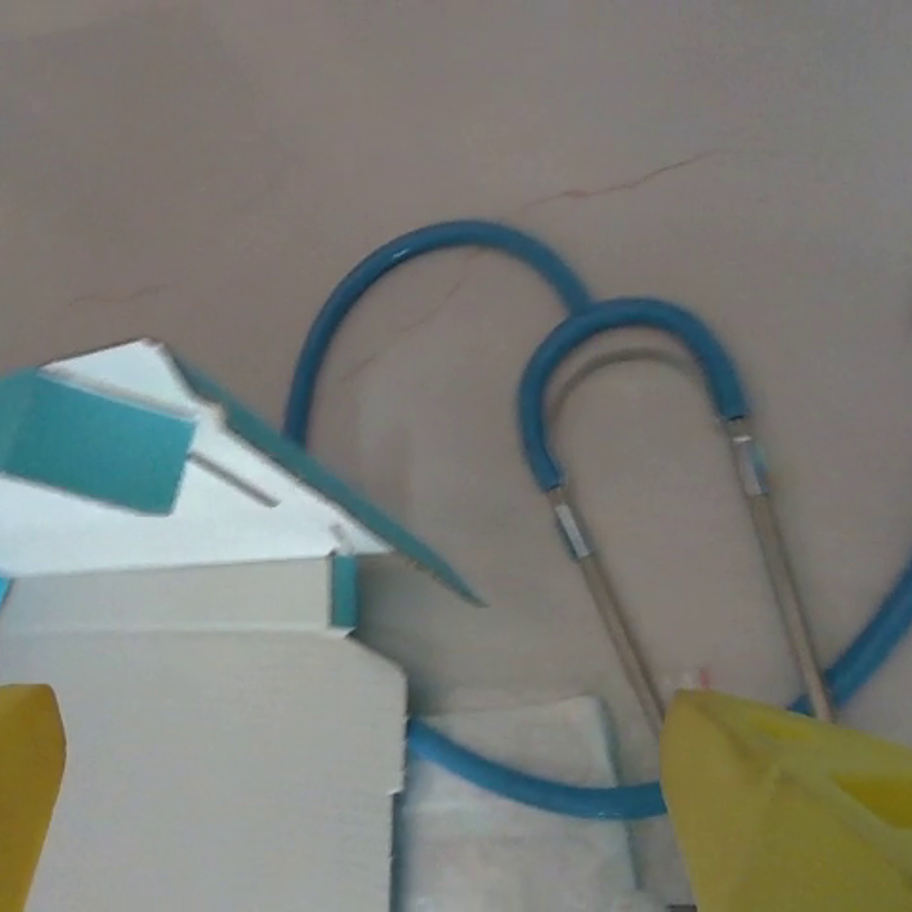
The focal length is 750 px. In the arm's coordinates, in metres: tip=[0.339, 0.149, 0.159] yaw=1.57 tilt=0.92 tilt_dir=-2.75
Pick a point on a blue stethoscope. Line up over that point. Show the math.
Blue stethoscope: pixel (627, 802)
Where the gripper would land: (586, 731)
Error right in the image: about 0.010 m
Error up in the image: about -0.018 m
Image right, in the arm's axes = (cos(yaw), sin(yaw)) = (cos(1.57), sin(1.57)) = (0.001, 1.000)
Image up, in the arm's axes = (-sin(yaw), cos(yaw)) = (-1.000, 0.001)
Move = error right * image right + error up * image up = 0.010 * (0.001, 1.000) + (-0.018) * (-1.000, 0.001) = (0.018, 0.010) m
Target = tip + move = (0.339, 0.149) + (0.018, 0.010) = (0.357, 0.159) m
Length of the move = sqrt(0.018^2 + 0.010^2) = 0.021 m
Already lined up (within 0.02 m)? 0.021 >= 0.02, so no
